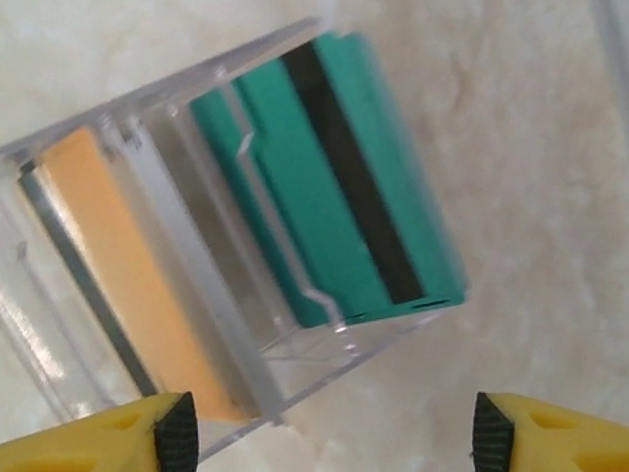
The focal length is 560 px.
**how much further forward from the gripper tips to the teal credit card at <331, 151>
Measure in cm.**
8.9

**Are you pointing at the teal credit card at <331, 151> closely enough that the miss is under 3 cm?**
yes

